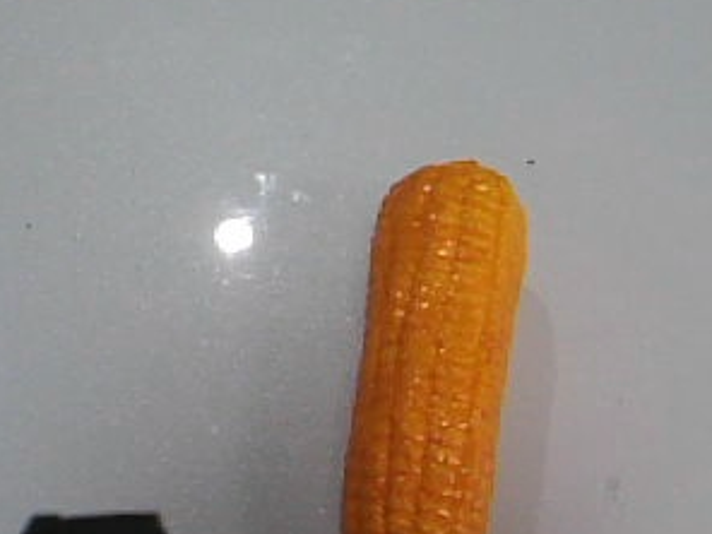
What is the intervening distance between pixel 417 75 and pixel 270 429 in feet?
0.444

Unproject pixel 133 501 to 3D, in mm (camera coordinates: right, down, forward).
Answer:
(-62, 66, 339)

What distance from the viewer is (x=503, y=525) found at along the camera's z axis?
0.326 m

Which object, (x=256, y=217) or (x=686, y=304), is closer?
(x=686, y=304)

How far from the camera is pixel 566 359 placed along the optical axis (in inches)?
13.73

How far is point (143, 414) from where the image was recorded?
352 mm

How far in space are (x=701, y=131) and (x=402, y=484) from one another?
16.8 centimetres

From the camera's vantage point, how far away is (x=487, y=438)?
0.307m

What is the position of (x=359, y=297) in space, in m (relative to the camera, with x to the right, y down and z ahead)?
(0.001, 0.009, 0.365)

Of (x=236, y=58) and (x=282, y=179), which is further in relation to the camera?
(x=236, y=58)

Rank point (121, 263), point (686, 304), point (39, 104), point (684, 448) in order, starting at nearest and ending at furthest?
point (684, 448)
point (686, 304)
point (121, 263)
point (39, 104)

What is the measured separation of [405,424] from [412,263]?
46 millimetres

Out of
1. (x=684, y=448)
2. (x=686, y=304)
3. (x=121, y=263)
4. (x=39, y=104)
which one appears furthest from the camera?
(x=39, y=104)

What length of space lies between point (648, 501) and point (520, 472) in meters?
0.036

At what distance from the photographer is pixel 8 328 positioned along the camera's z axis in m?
0.369

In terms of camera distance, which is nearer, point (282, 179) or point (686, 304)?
point (686, 304)

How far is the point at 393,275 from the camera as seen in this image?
32.1 centimetres

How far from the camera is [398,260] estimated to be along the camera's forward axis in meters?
0.323

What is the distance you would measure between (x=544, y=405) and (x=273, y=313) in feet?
0.287

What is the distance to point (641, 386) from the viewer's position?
0.343 m

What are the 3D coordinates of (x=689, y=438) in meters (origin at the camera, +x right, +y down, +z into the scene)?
(0.095, 0.049, 0.334)

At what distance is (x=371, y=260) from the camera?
333mm

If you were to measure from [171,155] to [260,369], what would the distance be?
8.5 cm
